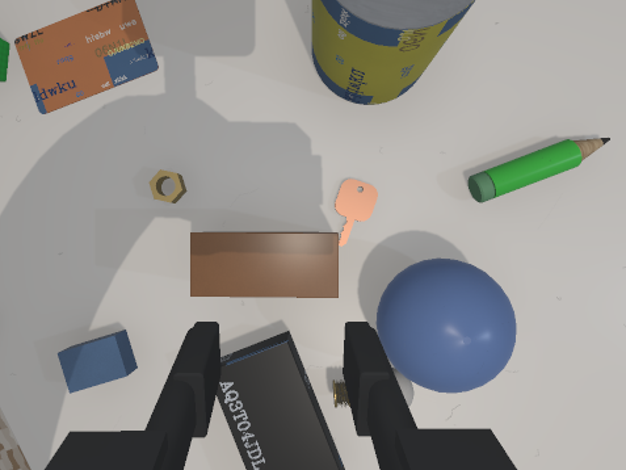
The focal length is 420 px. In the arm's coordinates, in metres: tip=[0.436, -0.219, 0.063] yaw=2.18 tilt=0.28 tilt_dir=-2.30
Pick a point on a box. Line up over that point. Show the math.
Box: at (277, 416)
Where the gripper would land: (294, 294)
Offset right in the picture ≈ -0.011 m
Offset up in the picture ≈ -0.077 m
Picture right, in the arm's axes = (cos(yaw), sin(yaw)) = (cos(2.18), sin(2.18)) = (-0.572, 0.820)
Picture up, in the arm's axes = (-sin(yaw), cos(yaw)) = (-0.820, -0.572)
Move = offset right * picture right + offset up * picture up = -0.011 * (-0.572, 0.820) + (-0.077) * (-0.820, -0.572) = (0.069, 0.035) m
New position = tip + move = (0.436, -0.219) + (0.069, 0.035) = (0.505, -0.184) m
Distance to move = sqrt(0.069^2 + 0.035^2) = 0.077 m
Already lined up (within 0.02 m)? 0.077 >= 0.02, so no
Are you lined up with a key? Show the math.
Key: at (354, 205)
Where the gripper would land: (294, 294)
Offset right in the picture ≈ 0.036 m
Offset up in the picture ≈ 0.050 m
Picture right, in the arm's axes = (cos(yaw), sin(yaw)) = (cos(2.18), sin(2.18)) = (-0.572, 0.820)
Picture up, in the arm's axes = (-sin(yaw), cos(yaw)) = (-0.820, -0.572)
Move = offset right * picture right + offset up * picture up = 0.036 * (-0.572, 0.820) + 0.050 * (-0.820, -0.572) = (-0.062, 0.001) m
New position = tip + move = (0.436, -0.219) + (-0.062, 0.001) = (0.374, -0.218) m
Distance to move = sqrt((-0.062)^2 + 0.001^2) = 0.062 m
Lined up (within 0.02 m)? 0.062 >= 0.02, so no
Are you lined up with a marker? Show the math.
Marker: at (532, 168)
Where the gripper would land: (294, 294)
Offset right in the picture ≈ 0.139 m
Offset up in the picture ≈ 0.071 m
Picture right, in the arm's axes = (cos(yaw), sin(yaw)) = (cos(2.18), sin(2.18)) = (-0.572, 0.820)
Picture up, in the arm's axes = (-sin(yaw), cos(yaw)) = (-0.820, -0.572)
Move = offset right * picture right + offset up * picture up = 0.139 * (-0.572, 0.820) + 0.071 * (-0.820, -0.572) = (-0.138, 0.073) m
New position = tip + move = (0.436, -0.219) + (-0.138, 0.073) = (0.298, -0.146) m
Distance to move = sqrt((-0.138)^2 + 0.073^2) = 0.156 m
Lined up (within 0.02 m)? 0.156 >= 0.02, so no
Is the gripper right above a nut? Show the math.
Nut: at (160, 179)
Where the gripper would land: (294, 294)
Offset right in the picture ≈ -0.089 m
Offset up in the picture ≈ 0.067 m
Picture right, in the arm's axes = (cos(yaw), sin(yaw)) = (cos(2.18), sin(2.18)) = (-0.572, 0.820)
Picture up, in the arm's axes = (-sin(yaw), cos(yaw)) = (-0.820, -0.572)
Move = offset right * picture right + offset up * picture up = -0.089 * (-0.572, 0.820) + 0.067 * (-0.820, -0.572) = (-0.004, -0.111) m
New position = tip + move = (0.436, -0.219) + (-0.004, -0.111) = (0.432, -0.330) m
Distance to move = sqrt((-0.004)^2 + (-0.111)^2) = 0.111 m
Lined up (within 0.02 m)? 0.111 >= 0.02, so no
